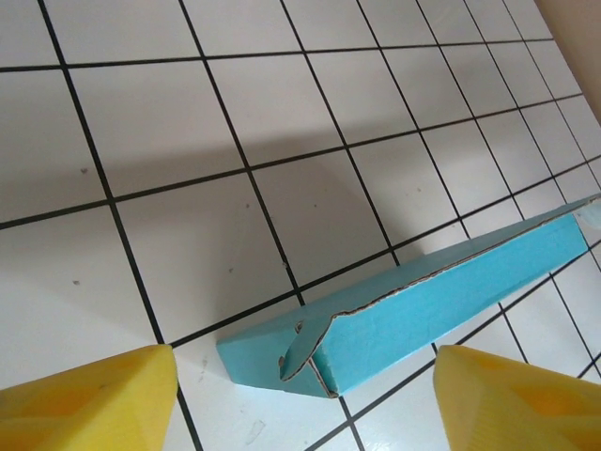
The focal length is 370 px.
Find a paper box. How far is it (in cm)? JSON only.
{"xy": [326, 347], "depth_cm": 13.3}
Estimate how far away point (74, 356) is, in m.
0.207
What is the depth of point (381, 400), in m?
0.280
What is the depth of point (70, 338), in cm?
20.9
